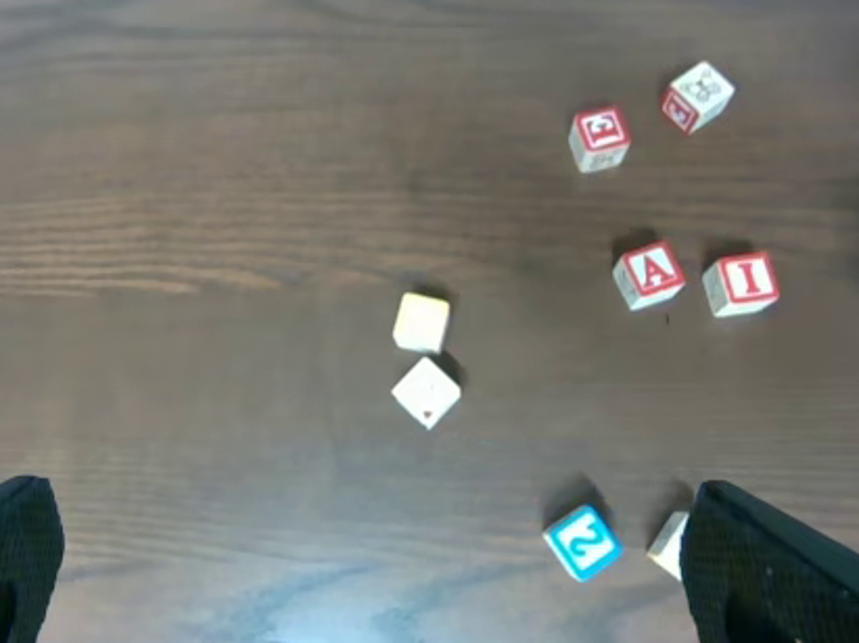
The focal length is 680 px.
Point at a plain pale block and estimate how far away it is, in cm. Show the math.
Position in the image: (423, 314)
Endpoints: (414, 349), (428, 296)
Size in pixels = √((428 − 414)² + (349 − 296)²) = 55 px
True size ≈ 3.4 cm
Depth = focal length × true size ÷ size in pixels = 680 × 3.4 ÷ 55 = 42.0 cm
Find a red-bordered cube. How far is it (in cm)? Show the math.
Position in the image: (598, 136)
Endpoints: (590, 112), (609, 167)
Size in pixels = √((609 − 590)² + (167 − 112)²) = 58 px
True size ≈ 4.0 cm
Depth = focal length × true size ÷ size in pixels = 680 × 4.0 ÷ 58 = 46.9 cm
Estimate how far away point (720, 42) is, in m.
0.495
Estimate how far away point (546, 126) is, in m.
0.491
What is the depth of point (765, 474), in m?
0.400
